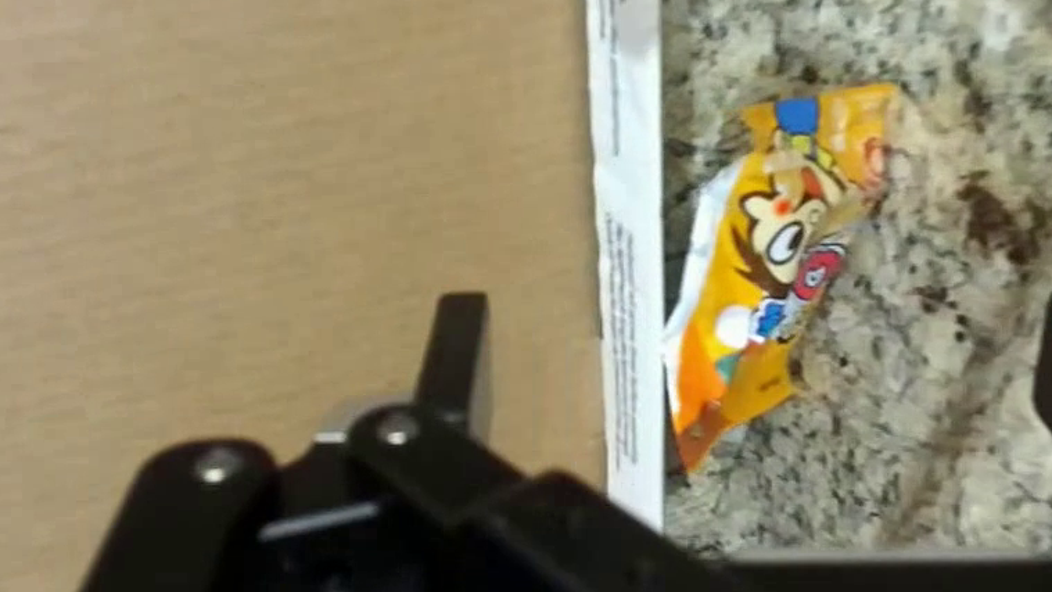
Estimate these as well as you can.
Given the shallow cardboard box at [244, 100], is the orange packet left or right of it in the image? right
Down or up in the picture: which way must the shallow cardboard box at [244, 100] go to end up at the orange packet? down
